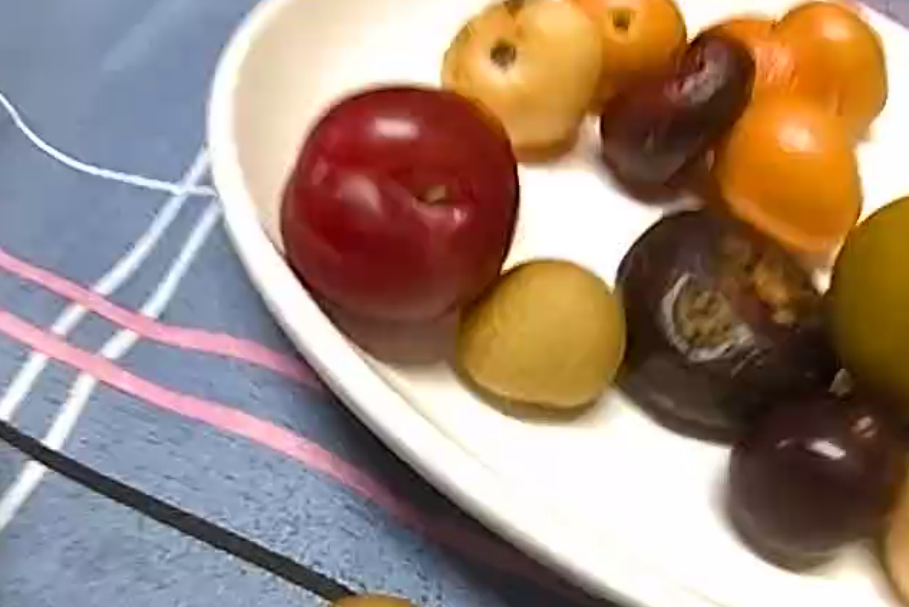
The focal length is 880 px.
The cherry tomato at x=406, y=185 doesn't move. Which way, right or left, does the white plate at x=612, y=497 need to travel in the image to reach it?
left
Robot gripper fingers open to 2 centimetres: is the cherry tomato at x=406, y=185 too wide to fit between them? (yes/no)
yes
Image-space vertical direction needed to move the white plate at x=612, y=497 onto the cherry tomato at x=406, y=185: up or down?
up
